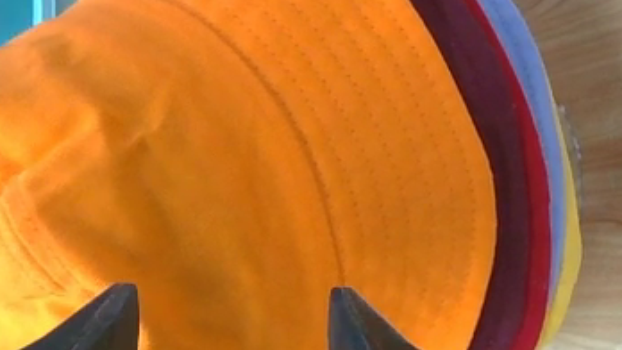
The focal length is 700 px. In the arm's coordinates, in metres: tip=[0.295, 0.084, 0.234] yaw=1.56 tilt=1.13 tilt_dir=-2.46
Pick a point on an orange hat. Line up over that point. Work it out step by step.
Orange hat: pixel (236, 136)
Going straight down, the gripper lands at: (574, 249)
Error right in the image ≈ -0.041 m
Error up in the image ≈ 0.037 m
Image right, in the arm's axes = (cos(yaw), sin(yaw)) = (cos(1.56), sin(1.56)) = (0.011, 1.000)
Image up, in the arm's axes = (-sin(yaw), cos(yaw)) = (-1.000, 0.011)
Move = error right * image right + error up * image up = -0.041 * (0.011, 1.000) + 0.037 * (-1.000, 0.011) = (-0.037, -0.041) m
Goal = tip + move = (0.295, 0.084) + (-0.037, -0.041) = (0.258, 0.043) m
Distance to move = sqrt((-0.037)^2 + (-0.041)^2) = 0.055 m
Already lined up (within 0.02 m)? 0.055 >= 0.02, so no
